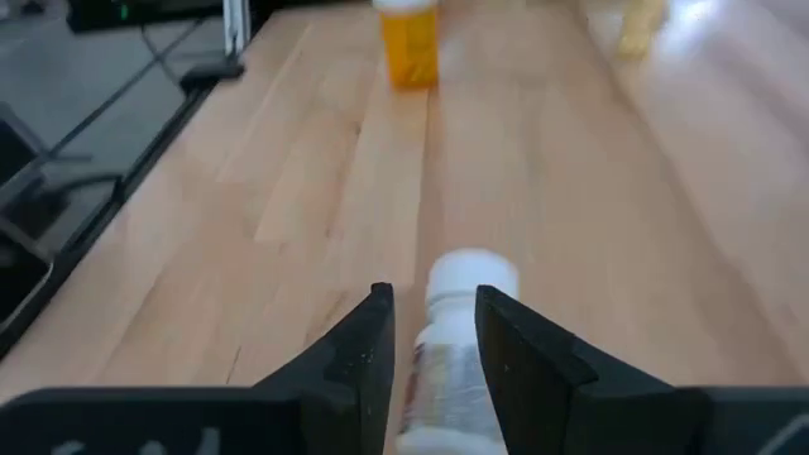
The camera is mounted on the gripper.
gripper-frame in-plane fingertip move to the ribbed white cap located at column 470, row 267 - right by 1.9 cm, then down by 2.2 cm
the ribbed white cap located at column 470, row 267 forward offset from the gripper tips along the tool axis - 6.5 cm
